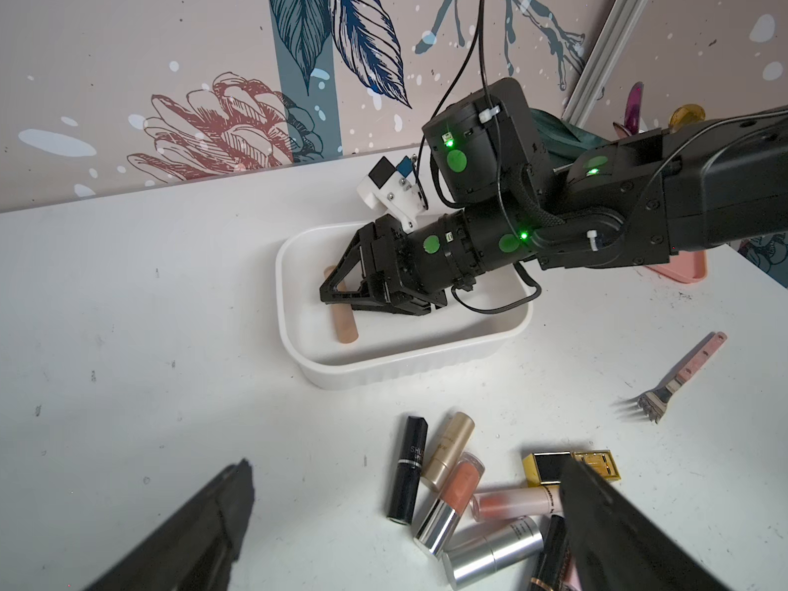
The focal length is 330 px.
How far is the white storage box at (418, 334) laterally from where the fingertips are?
right: 12 mm
How far must you still advance to be level with the white storage box?
245 mm
